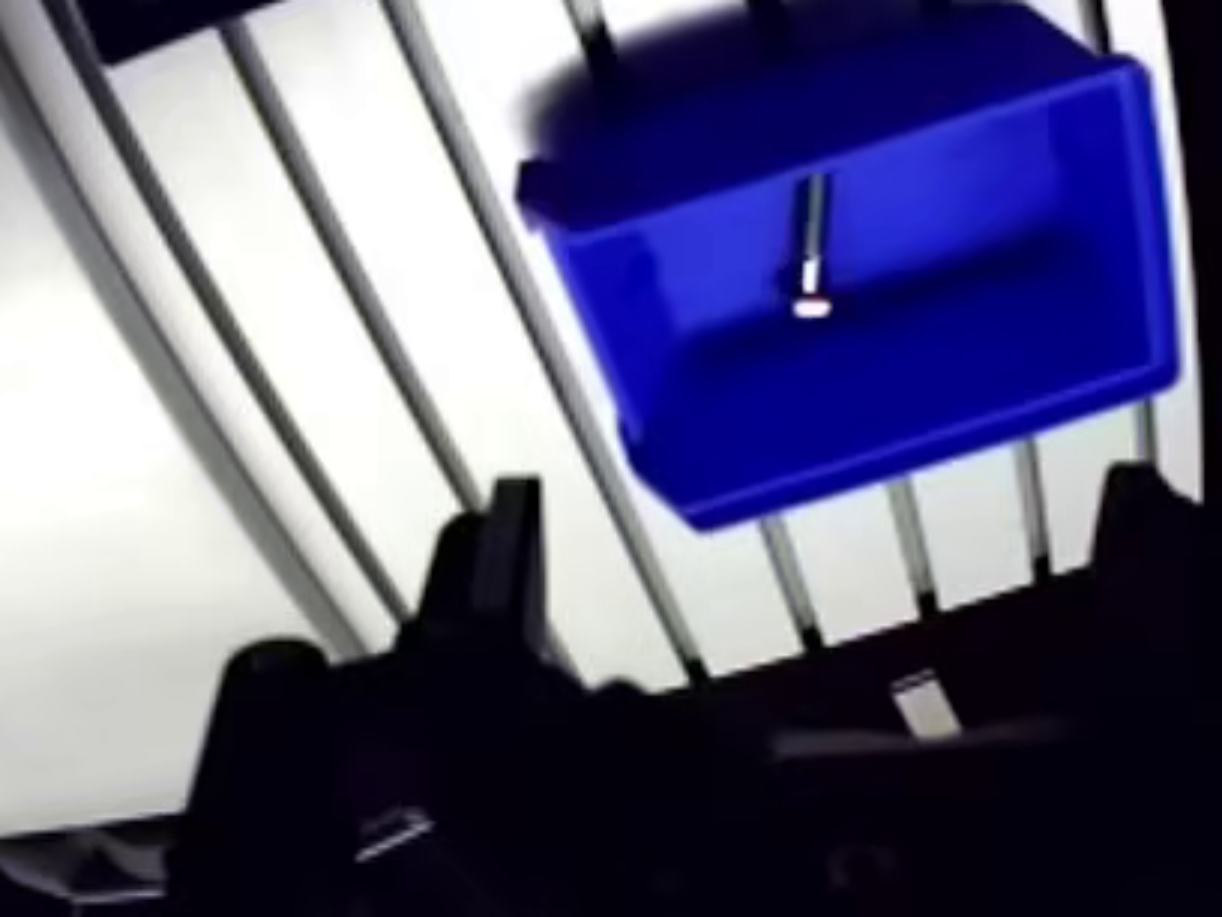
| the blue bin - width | 11.9 cm |
